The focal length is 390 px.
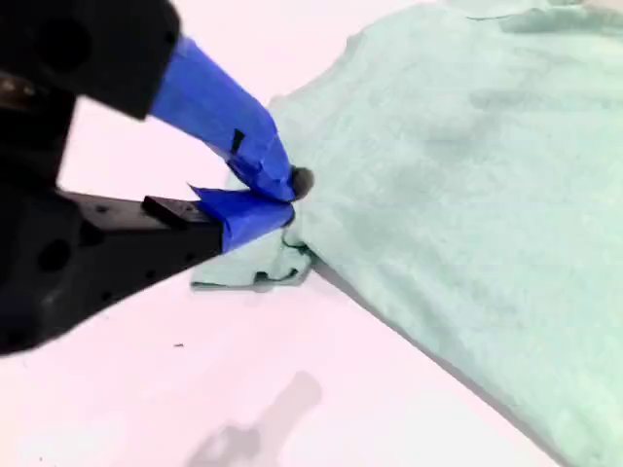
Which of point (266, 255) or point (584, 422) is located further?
point (266, 255)

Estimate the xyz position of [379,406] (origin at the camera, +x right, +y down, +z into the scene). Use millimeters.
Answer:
(22, 56, 127)

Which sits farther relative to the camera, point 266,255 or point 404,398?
point 266,255

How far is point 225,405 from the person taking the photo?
0.492 feet

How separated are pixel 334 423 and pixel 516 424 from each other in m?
0.056

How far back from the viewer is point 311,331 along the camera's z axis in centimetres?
15.0

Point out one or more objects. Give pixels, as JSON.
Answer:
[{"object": "t-shirt", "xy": [468, 146]}]

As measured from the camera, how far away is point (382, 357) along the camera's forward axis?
13.5cm

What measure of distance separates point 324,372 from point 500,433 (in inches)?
2.33

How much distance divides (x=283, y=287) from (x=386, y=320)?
0.049 m

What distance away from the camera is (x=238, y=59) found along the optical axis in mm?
293

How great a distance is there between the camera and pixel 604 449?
0.097m

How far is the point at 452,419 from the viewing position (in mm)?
114

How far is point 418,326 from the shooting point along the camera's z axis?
0.131 meters

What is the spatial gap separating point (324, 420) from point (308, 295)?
0.160 ft

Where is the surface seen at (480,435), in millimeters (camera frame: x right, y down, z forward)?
(47, 56, 108)

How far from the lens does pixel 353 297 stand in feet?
0.496
